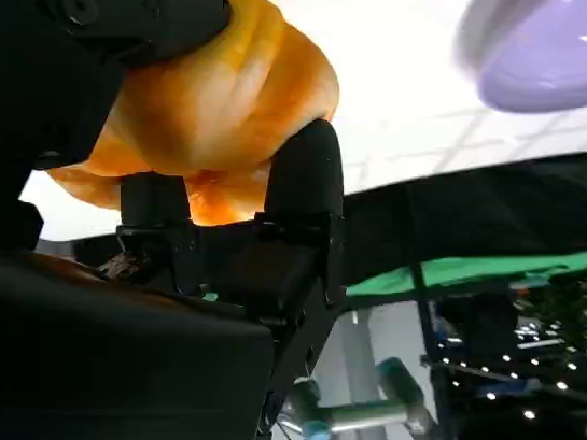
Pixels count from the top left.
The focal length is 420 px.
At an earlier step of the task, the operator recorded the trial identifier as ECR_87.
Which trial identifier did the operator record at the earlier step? The operator recorded the trial identifier ECR_87.
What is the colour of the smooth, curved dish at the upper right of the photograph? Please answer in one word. Purple
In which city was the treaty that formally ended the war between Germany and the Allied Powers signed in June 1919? Versailles, France
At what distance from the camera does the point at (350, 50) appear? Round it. approx. 25 centimeters
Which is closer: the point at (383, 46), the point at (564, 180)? the point at (383, 46)
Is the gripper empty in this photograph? No, it is not.
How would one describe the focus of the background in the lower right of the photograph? Soft and somewhat blurred
